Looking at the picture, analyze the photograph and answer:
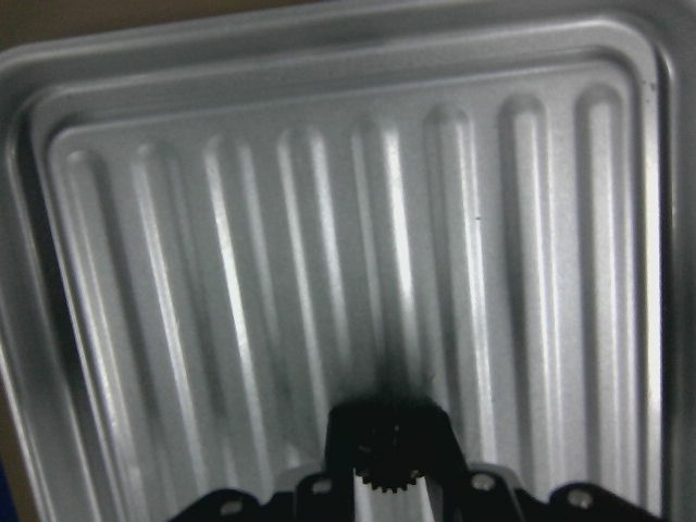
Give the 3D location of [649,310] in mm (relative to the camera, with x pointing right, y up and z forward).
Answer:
(86, -14, 146)

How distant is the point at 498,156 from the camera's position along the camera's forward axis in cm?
13.8

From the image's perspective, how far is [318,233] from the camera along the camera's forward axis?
14.3 centimetres

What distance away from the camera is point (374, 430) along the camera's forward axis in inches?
5.78

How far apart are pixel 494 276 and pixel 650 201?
0.047 metres

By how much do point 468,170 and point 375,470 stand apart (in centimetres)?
8.7

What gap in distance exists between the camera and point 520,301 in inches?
5.72

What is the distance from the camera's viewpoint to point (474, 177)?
0.139 m

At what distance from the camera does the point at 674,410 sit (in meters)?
0.151

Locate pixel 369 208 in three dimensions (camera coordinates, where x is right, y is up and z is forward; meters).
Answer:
(0.005, 0.015, 0.141)

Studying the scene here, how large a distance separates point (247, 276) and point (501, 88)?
87 mm

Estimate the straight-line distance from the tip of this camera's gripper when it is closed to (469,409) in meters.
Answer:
0.028

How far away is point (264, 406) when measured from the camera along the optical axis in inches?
6.02

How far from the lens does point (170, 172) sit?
140 mm

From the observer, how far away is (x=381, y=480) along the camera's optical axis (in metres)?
0.141

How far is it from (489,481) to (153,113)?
0.125 meters

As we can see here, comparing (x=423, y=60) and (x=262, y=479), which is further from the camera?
(x=262, y=479)

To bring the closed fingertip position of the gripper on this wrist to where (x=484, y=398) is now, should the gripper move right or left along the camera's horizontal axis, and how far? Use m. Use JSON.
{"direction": "right", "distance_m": 0.028}

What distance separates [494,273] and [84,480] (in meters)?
0.141

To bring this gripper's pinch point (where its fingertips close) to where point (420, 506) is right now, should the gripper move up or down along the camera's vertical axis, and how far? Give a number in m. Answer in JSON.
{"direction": "down", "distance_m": 0.019}

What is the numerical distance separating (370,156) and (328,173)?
0.012 meters

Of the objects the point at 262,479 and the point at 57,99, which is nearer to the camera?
the point at 57,99

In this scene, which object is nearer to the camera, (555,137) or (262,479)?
(555,137)

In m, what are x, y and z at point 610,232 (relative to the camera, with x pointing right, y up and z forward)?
(0.073, 0.008, 0.141)

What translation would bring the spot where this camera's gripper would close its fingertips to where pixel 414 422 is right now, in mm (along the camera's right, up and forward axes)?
(7, 10, -12)
